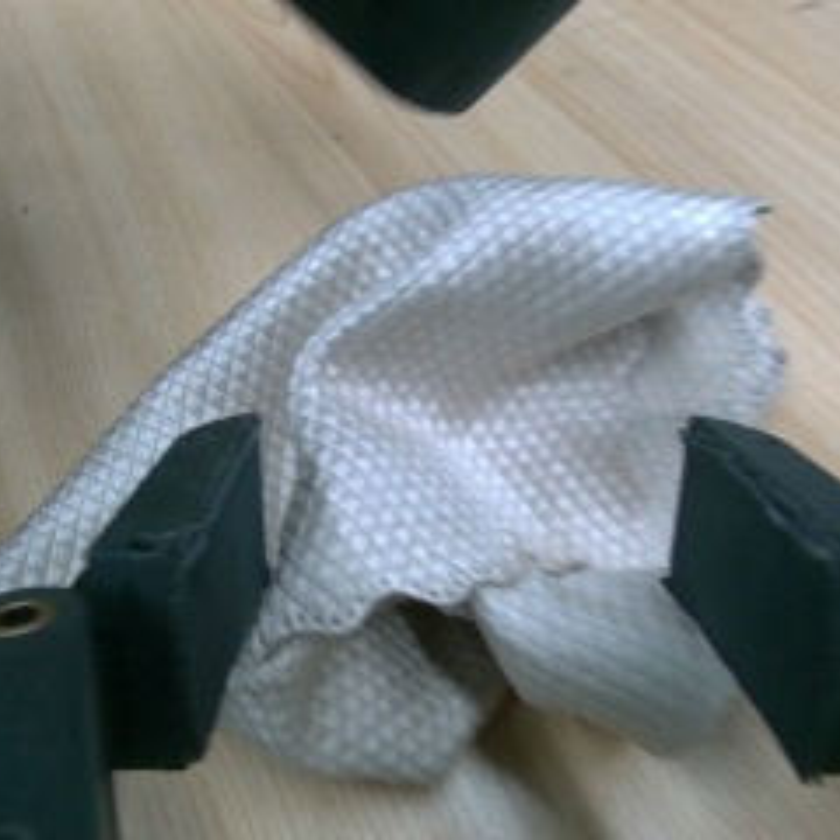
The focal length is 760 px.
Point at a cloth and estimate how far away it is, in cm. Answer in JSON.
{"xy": [488, 351], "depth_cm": 10.5}
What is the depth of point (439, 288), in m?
0.103
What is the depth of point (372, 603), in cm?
9.1
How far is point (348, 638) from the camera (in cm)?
9.6
